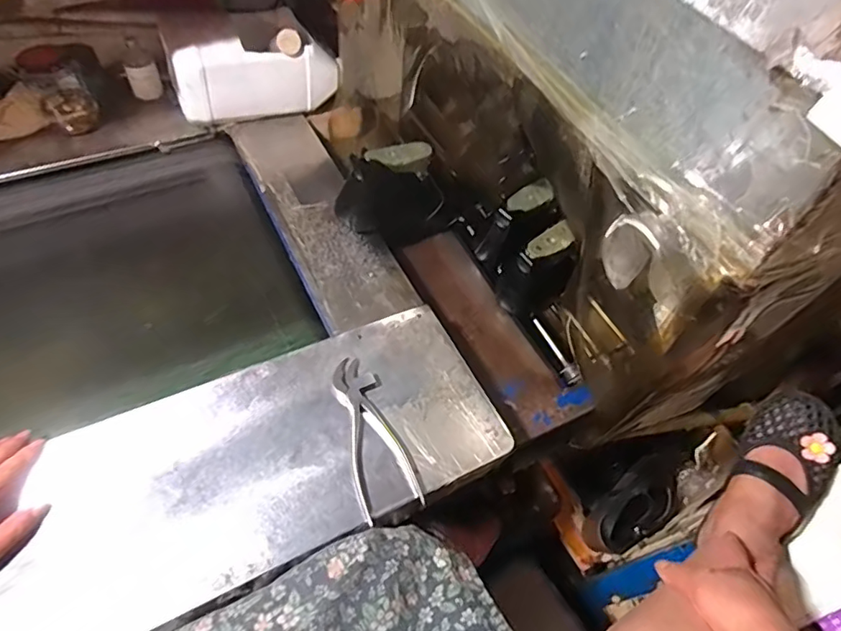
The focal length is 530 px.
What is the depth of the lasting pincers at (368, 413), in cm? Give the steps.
Opposite edges: (346, 357), (372, 526)
True size ≈ 19.1 cm
Apparent size = sqrt((372 - 346)^2 + (526 - 357)^2) = 171 px
Depth = focal length * true size / apparent size = 530 * 19.1 / 171 = 59.2 cm
